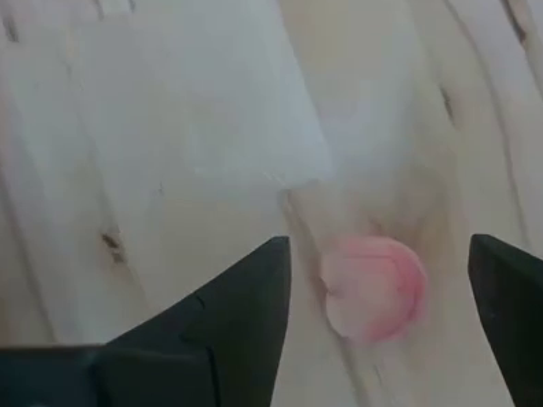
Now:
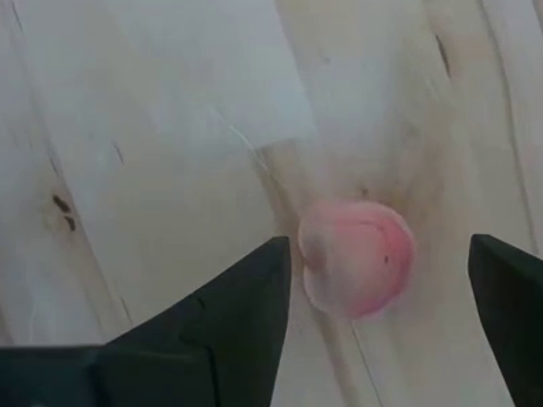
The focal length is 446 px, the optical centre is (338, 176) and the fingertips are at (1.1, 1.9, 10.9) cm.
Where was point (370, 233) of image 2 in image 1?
[385, 265]
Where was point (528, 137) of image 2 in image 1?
[526, 177]
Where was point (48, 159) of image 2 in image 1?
[99, 203]
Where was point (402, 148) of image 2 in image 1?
[412, 189]
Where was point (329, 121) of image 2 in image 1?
[346, 165]
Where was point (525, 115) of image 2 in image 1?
[523, 157]
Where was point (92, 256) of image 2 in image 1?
[137, 286]
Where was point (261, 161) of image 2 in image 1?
[285, 201]
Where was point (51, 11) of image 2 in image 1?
[105, 71]
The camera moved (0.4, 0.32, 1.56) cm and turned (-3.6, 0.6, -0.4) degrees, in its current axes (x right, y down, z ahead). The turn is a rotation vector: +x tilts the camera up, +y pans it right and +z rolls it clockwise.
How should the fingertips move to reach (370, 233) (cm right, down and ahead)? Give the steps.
Match in image 1: (385, 265)
Lens distortion: small
With the camera's turn undone = (385, 265) rotated by (3.6, -0.6, 0.4) degrees = (379, 236)
Disparity in x = 379 - 370 = 9 px, too small to triangulate
Estimated depth ≈ 11.2 cm
Right of the camera = (x - centre x) * depth / focal length = (370 - 338) * 11.2 / 446 = 0.8 cm
Down from the camera = (y - centre y) * depth / focal length = (233 - 176) * 11.2 / 446 = 1.4 cm
From the fingertips = (right, down, depth) - fingertips = (0.8, 1.4, 11.2) - (1.1, 1.9, 10.9) = (-0.3, -0.5, 0.3) cm
Would closing now pinch that exact spot? yes
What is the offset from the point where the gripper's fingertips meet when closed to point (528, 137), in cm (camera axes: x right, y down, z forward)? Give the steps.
Match in image 1: (526, 177)
Lens distortion: small, but the parallax is too slight for a reliable depth
Estimated depth ≈ 14.1 cm
Right of the camera = (x - centre x) * depth / focal length = (528 - 338) * 14.1 / 446 = 6.0 cm
Down from the camera = (y - centre y) * depth / focal length = (137 - 176) * 14.1 / 446 = -1.2 cm
From the fingertips = (right, down, depth) - fingertips = (6.0, -1.2, 14.1) - (1.1, 1.9, 10.9) = (4.9, -3.1, 3.2) cm
Would closing now pinch that exact spot? no
